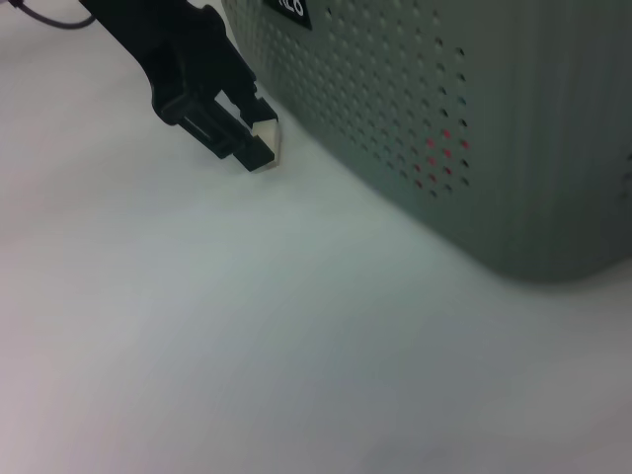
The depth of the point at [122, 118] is 45.1 cm.
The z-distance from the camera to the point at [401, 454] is 24.6 cm.
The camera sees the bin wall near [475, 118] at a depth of 22.0 cm.
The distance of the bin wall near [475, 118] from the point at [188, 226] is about 19.9 cm.
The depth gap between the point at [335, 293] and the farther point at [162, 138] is 11.9 cm.
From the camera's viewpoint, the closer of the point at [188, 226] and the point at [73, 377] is the point at [73, 377].
